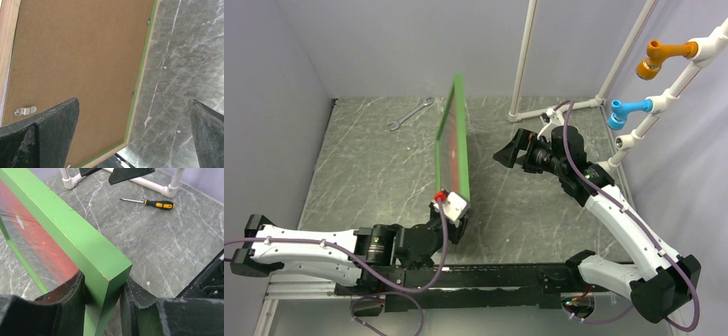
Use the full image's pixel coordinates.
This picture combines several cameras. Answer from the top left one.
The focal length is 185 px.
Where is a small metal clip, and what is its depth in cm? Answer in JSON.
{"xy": [25, 112], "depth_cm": 20.5}
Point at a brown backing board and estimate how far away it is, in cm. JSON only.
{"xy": [79, 53], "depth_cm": 26.5}
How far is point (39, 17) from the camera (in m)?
0.201
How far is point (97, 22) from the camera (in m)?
0.284
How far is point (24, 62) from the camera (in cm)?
19.5
